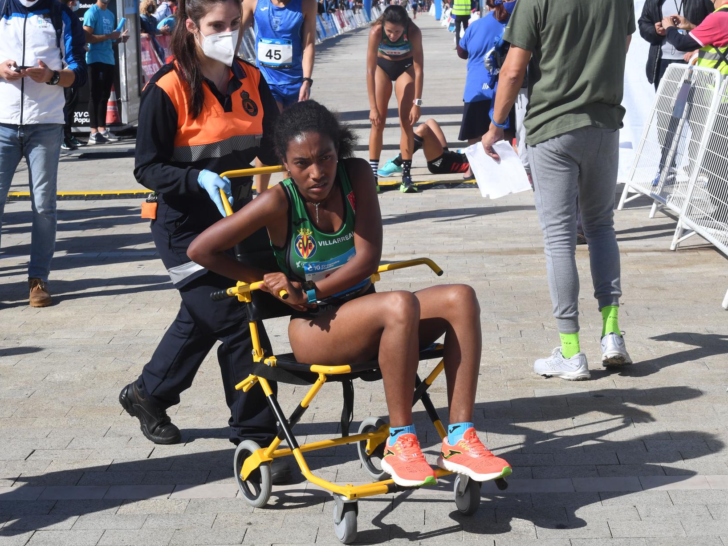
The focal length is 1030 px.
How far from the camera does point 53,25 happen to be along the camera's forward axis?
6269 millimetres

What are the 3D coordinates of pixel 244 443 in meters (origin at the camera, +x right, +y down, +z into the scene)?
(-0.43, 0.61, 3.70)

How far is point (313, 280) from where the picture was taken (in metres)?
3.57

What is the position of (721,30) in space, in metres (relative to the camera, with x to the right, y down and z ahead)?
(2.82, -1.90, 8.17)

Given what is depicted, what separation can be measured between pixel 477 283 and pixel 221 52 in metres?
3.19

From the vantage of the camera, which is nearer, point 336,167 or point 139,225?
point 336,167

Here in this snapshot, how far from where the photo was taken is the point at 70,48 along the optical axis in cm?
636

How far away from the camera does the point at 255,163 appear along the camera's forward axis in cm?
887

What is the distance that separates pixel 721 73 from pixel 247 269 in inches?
204

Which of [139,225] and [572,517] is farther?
[139,225]

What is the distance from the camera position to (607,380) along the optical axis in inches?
192

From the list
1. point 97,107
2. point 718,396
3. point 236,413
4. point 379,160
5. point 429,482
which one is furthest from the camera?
point 97,107

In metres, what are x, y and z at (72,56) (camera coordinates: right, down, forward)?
(-1.81, -1.35, 6.36)

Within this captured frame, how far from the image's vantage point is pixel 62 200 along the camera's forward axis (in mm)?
10204

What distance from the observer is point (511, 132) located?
11183 millimetres

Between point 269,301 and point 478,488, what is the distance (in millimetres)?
985

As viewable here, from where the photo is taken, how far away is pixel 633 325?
568 centimetres

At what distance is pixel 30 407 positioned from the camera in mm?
4645

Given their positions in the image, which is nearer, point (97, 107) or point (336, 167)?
point (336, 167)

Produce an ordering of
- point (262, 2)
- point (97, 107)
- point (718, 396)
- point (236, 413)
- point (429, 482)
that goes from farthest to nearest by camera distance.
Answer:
point (97, 107), point (262, 2), point (718, 396), point (236, 413), point (429, 482)

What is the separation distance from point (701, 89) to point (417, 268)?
267 centimetres

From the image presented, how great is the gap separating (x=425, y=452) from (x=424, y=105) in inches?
557

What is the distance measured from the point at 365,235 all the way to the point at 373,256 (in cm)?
8
